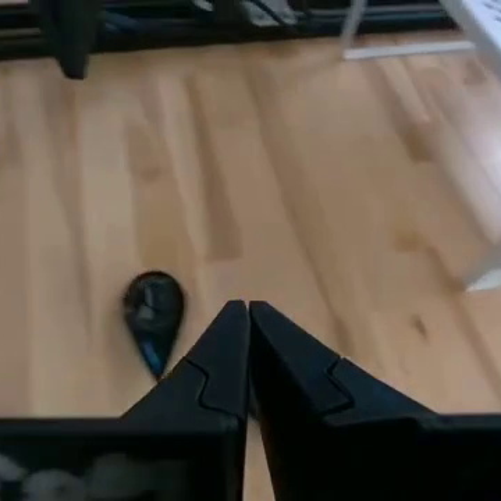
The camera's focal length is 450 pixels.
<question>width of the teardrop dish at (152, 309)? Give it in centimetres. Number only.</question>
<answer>3.9</answer>
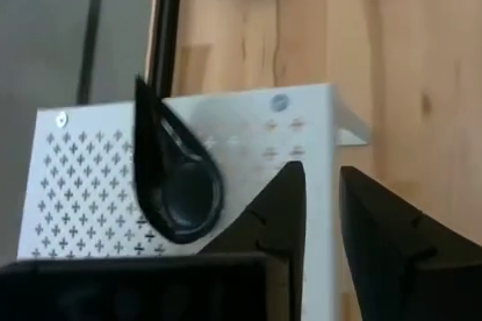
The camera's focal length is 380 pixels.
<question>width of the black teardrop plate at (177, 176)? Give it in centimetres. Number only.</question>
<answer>4.2</answer>
